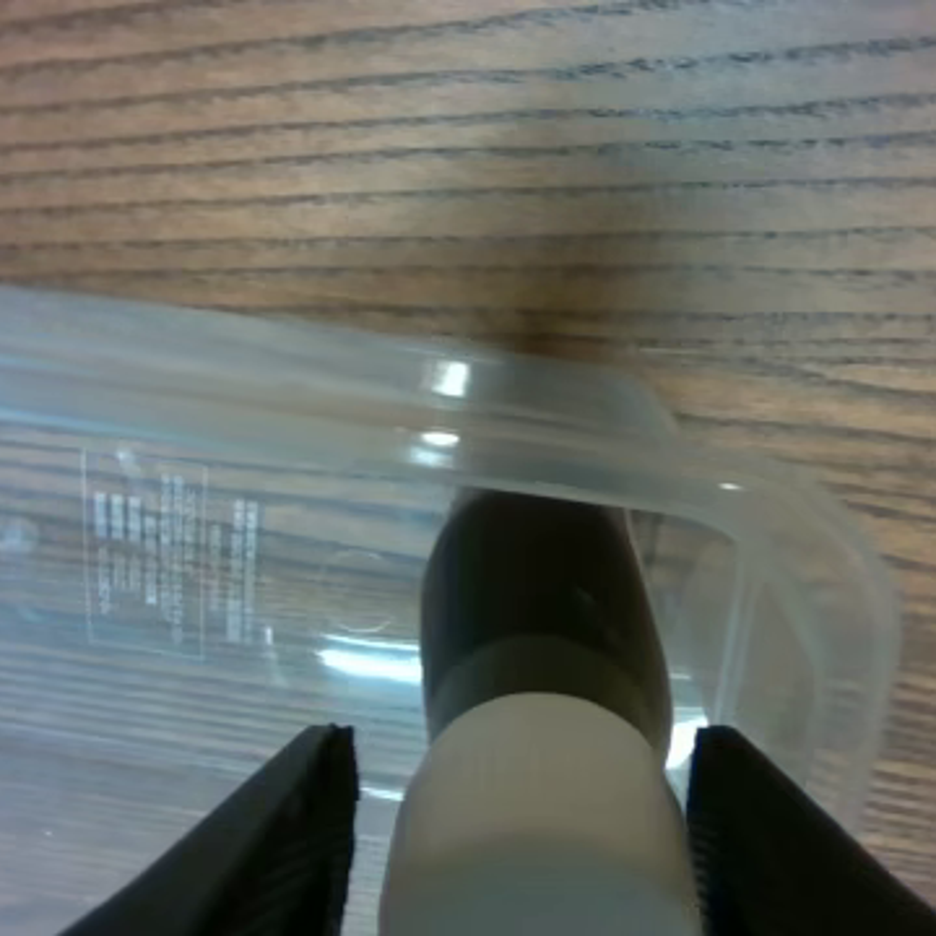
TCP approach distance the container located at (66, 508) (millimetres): 102
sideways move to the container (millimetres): left: 104
